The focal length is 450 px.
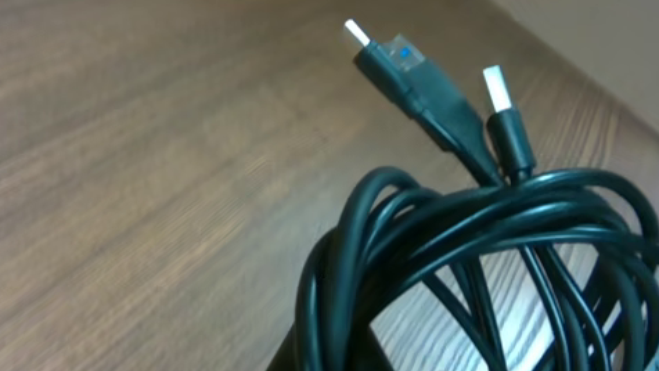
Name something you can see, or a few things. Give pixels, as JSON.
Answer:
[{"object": "cables", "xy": [334, 334]}]

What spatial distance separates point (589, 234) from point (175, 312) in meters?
0.281

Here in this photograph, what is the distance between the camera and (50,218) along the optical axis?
321mm

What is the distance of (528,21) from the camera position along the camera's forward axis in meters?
0.741

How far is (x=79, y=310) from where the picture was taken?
0.296 m

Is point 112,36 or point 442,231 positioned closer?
point 442,231

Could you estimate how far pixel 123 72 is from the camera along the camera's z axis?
0.409 metres

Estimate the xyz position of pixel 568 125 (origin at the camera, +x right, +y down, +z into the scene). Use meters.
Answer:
(0.337, -0.085, 0.626)

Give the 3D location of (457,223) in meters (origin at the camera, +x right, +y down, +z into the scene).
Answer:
(0.029, 0.009, 0.101)

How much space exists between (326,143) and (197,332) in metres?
0.218

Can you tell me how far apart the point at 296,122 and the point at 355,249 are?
0.369 m

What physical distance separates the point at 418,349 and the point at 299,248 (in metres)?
0.128

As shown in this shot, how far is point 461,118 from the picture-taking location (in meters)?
0.119

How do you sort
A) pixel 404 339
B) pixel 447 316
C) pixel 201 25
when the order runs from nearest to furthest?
pixel 404 339
pixel 447 316
pixel 201 25

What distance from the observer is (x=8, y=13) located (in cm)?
40.0

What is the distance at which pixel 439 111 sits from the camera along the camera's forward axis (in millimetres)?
120

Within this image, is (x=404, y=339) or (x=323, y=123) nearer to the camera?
(x=404, y=339)

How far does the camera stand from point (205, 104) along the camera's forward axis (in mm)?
423
